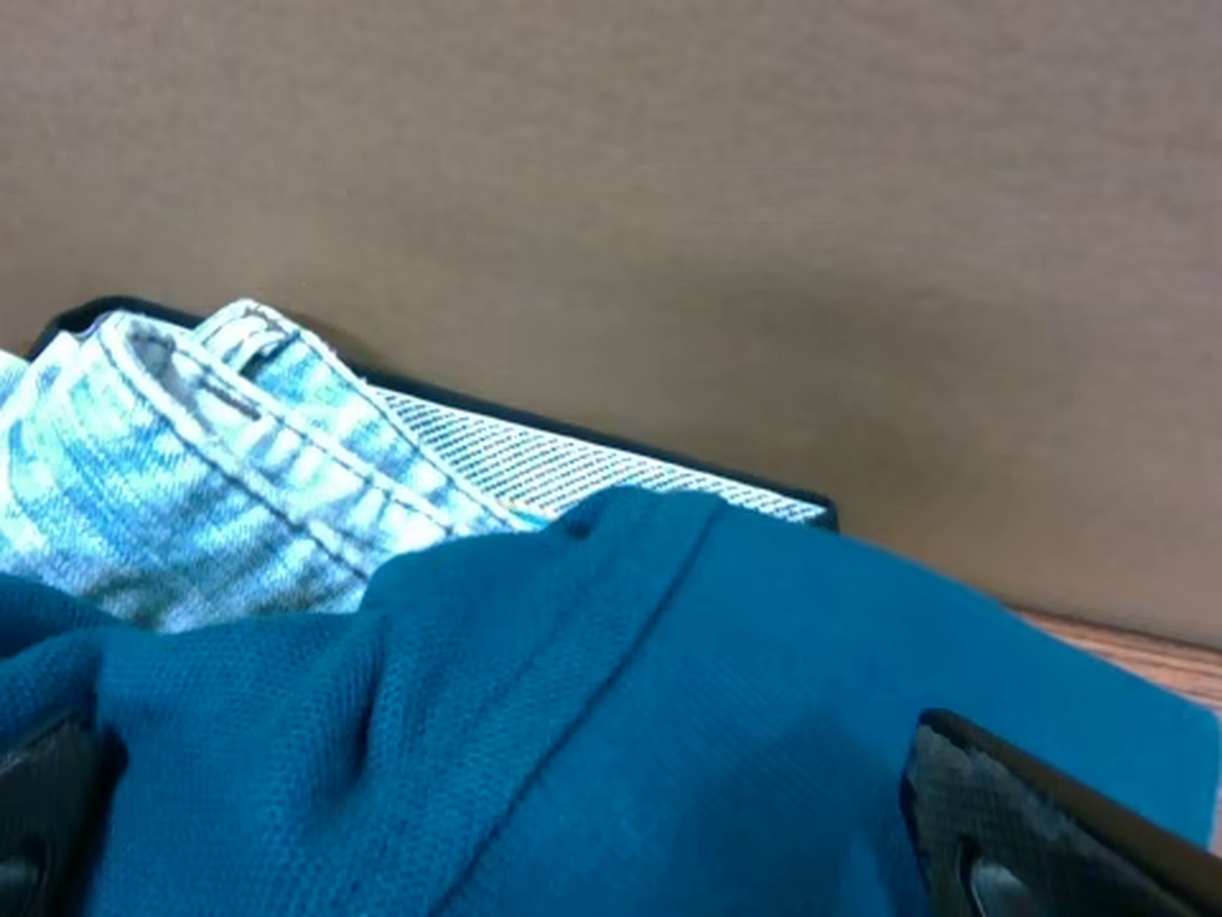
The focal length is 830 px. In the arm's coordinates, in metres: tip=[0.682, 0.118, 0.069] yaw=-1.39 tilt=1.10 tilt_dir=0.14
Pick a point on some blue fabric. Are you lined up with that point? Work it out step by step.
Blue fabric: pixel (484, 755)
Spot straight below the gripper: (501, 752)
Error right in the picture ≈ -0.002 m
Error up in the picture ≈ -0.002 m
Picture right, in the arm's axes = (cos(yaw), sin(yaw)) = (cos(-1.39), sin(-1.39)) = (0.180, -0.984)
Picture up, in the arm's axes = (-sin(yaw), cos(yaw)) = (0.984, 0.180)
Move = error right × picture right + error up × picture up = -0.002 × (0.180, -0.984) + (-0.002) × (0.984, 0.180) = (-0.002, 0.002) m
New position = tip + move = (0.682, 0.118) + (-0.002, 0.002) = (0.680, 0.120) m
Distance to move = √((-0.002)² + 0.002²) = 0.003 m
Lined up (within 0.02 m)? 0.003 < 0.02, so yes
